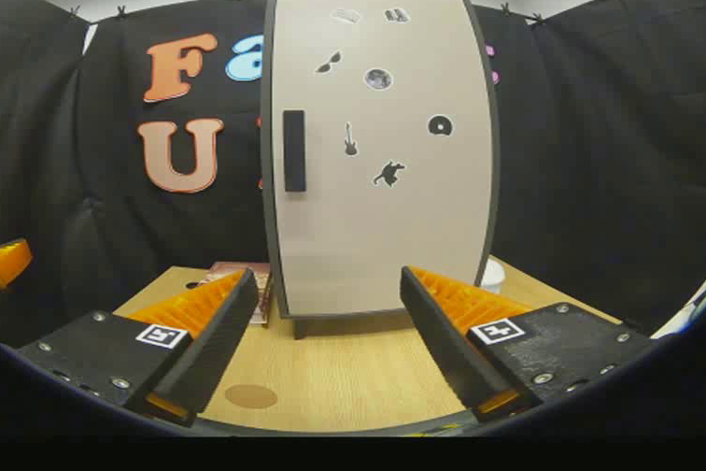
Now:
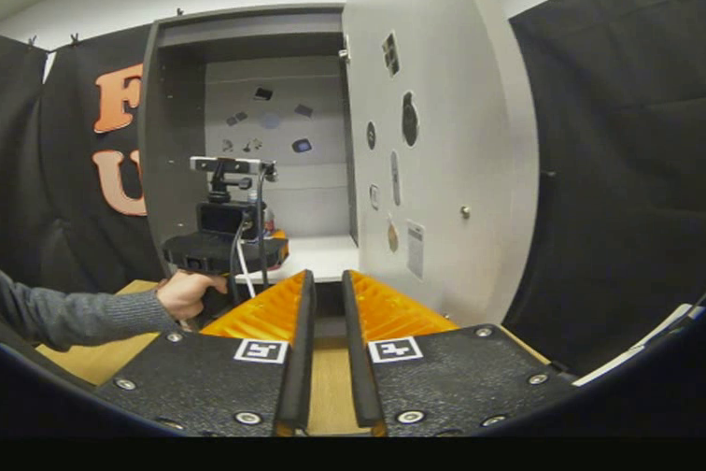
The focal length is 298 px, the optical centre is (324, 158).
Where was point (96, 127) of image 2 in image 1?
[146, 96]
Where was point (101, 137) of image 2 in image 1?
[150, 107]
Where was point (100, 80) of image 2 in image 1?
[153, 50]
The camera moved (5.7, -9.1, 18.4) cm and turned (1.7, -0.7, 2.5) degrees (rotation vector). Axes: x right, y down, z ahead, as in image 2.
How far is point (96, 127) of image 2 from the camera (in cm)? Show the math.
In image 1: (146, 96)
Lens distortion: too large to triangulate
Estimated depth ~ 70.4 cm
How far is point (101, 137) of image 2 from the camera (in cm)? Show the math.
In image 1: (150, 107)
Lens distortion: too large to triangulate
Estimated depth ~ 71.0 cm
